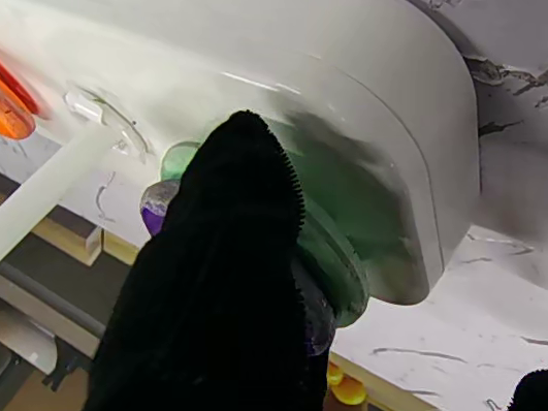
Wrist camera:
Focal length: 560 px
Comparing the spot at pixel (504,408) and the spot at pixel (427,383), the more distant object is the spot at pixel (427,383).
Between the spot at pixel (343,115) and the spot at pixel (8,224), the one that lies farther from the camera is the spot at pixel (8,224).
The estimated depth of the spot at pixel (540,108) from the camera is 113 mm.
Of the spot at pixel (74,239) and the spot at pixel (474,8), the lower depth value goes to the spot at pixel (474,8).
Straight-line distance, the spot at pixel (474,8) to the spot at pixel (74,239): 892 mm.
